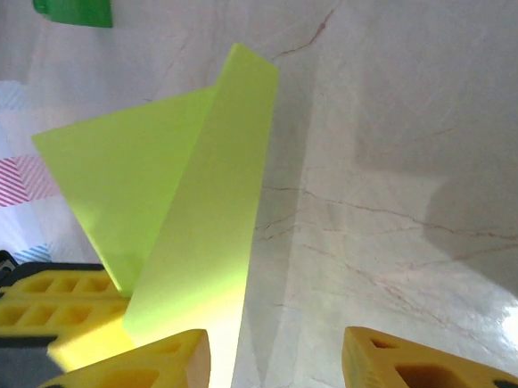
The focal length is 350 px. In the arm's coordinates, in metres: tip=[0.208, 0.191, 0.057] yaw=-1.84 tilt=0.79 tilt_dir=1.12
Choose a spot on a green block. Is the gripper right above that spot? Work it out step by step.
Green block: at (100, 17)
Where the gripper would land: (372, 278)
Error right in the picture ≈ -0.176 m
Error up in the picture ≈ 0.108 m
Picture right, in the arm's axes = (cos(yaw), sin(yaw)) = (cos(-1.84), sin(-1.84)) = (-0.266, -0.964)
Picture up, in the arm's axes = (-sin(yaw), cos(yaw)) = (0.964, -0.266)
Move = error right × picture right + error up × picture up = -0.176 × (-0.266, -0.964) + 0.108 × (0.964, -0.266) = (0.151, 0.141) m
New position = tip + move = (0.208, 0.191) + (0.151, 0.141) = (0.359, 0.332) m
Length of the move = √(0.151² + 0.141²) = 0.207 m
Lined up (within 0.02 m)? 0.207 ≥ 0.02, so no
